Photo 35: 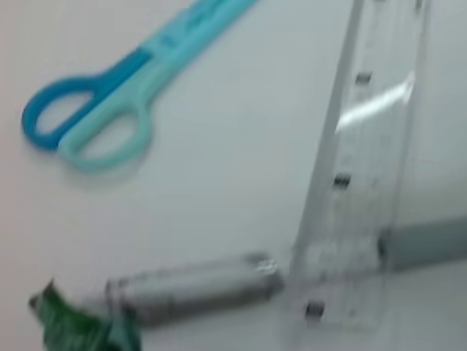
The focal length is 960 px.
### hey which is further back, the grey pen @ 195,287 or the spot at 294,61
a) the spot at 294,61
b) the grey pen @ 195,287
a

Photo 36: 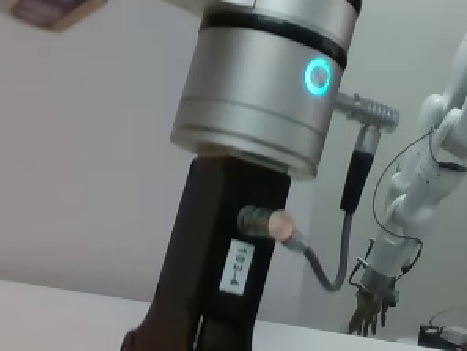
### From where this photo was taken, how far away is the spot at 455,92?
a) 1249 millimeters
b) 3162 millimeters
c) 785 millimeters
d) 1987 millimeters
d

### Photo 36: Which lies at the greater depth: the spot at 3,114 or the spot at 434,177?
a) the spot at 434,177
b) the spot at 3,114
a

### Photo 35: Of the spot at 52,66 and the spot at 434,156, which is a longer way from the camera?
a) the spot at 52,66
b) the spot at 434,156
a

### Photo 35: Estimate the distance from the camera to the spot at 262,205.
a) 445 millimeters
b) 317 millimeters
b

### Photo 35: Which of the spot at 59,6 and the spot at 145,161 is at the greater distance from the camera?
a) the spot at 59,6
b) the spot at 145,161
a

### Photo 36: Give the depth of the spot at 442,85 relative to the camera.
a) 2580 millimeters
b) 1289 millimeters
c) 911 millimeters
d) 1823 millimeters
a

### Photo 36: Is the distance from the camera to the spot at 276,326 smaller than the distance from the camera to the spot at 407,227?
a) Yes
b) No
a

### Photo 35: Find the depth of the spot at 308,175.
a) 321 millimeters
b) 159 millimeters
a

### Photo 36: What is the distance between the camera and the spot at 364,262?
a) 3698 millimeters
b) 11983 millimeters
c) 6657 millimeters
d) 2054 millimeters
d

